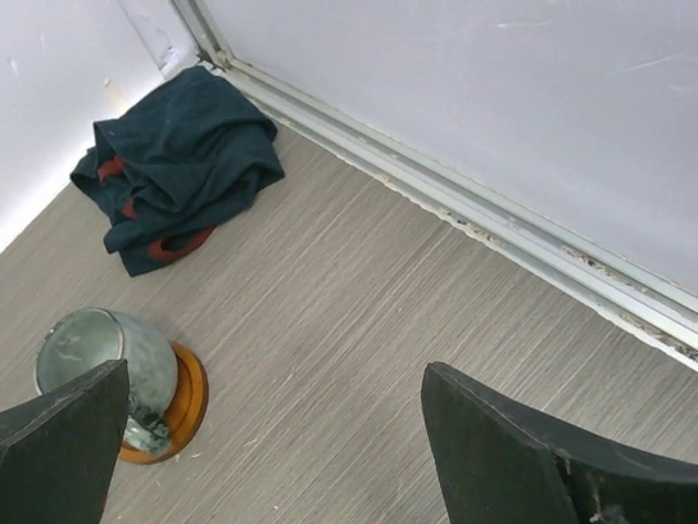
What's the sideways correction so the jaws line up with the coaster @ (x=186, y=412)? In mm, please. left: 75 millimetres
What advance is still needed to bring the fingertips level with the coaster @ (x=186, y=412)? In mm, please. roughly 120 millimetres
